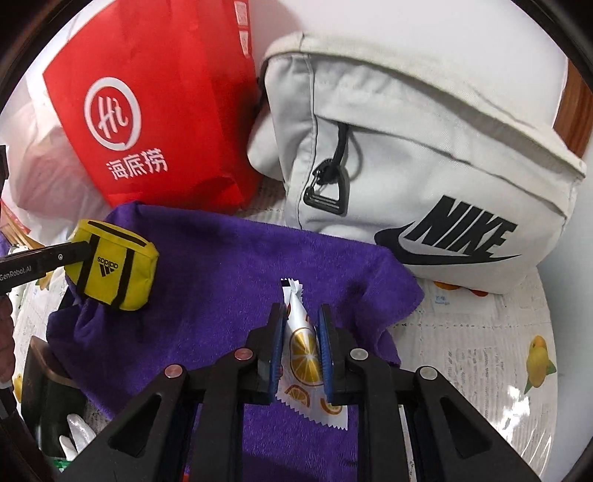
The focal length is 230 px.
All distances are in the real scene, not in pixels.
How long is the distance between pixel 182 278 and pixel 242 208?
0.10 meters

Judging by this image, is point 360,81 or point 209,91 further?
point 209,91

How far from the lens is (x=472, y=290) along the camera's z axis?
189 mm

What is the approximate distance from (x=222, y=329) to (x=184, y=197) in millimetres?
143

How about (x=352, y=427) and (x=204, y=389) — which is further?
(x=352, y=427)

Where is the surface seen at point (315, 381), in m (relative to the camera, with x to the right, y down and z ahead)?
(0.006, 0.057, 0.089)

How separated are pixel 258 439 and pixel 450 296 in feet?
0.69

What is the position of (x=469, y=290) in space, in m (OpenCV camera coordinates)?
(0.175, 0.040, 0.189)

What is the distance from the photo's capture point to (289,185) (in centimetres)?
18.4

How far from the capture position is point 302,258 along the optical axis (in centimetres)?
19.2

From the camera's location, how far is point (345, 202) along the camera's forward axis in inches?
6.04

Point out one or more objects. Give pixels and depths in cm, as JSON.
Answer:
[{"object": "white Nike bag", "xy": [426, 167], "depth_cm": 11.9}, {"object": "purple towel", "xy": [222, 267], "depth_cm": 20.5}, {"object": "tablecloth", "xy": [482, 352], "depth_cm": 15.0}, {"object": "white candy wrapper", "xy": [302, 352], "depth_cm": 9.4}]

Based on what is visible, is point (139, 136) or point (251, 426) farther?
point (139, 136)

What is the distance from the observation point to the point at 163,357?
0.512 ft

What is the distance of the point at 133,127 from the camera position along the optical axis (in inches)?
5.65

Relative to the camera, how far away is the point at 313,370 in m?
0.09

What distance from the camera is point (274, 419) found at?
0.13 meters

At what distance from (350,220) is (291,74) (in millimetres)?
113
